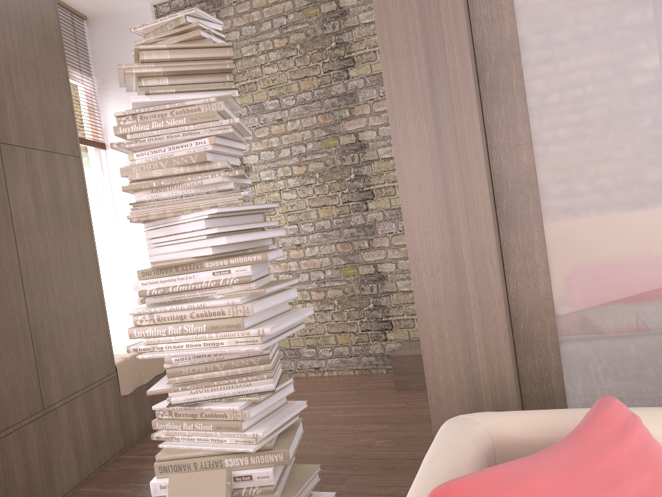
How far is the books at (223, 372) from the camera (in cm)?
234.2
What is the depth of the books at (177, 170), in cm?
234.4
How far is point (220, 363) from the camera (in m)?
2.305
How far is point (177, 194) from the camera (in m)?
2.351
